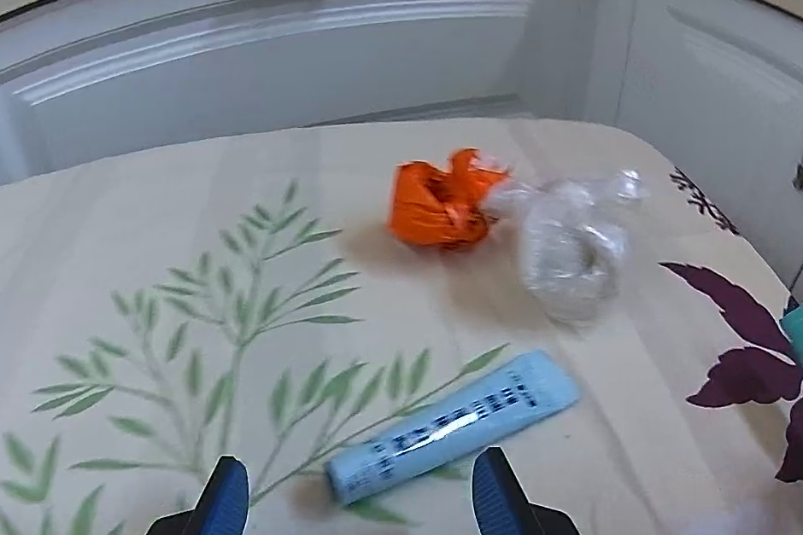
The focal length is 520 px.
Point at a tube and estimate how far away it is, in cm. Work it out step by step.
Position in the image: (524, 390)
Opposite edges: (436, 403), (462, 457)
Size in pixels = sqrt((462 - 436)^2 + (457 - 403)^2) = 60 px
Real size ≈ 1.7 cm
Distance = focal length * real size / size in pixels = 520 * 1.7 / 60 = 14.7 cm
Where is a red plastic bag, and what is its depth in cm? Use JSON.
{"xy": [435, 209], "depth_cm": 20.1}
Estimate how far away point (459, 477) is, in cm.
14.8
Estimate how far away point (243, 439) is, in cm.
16.1
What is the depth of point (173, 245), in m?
0.236
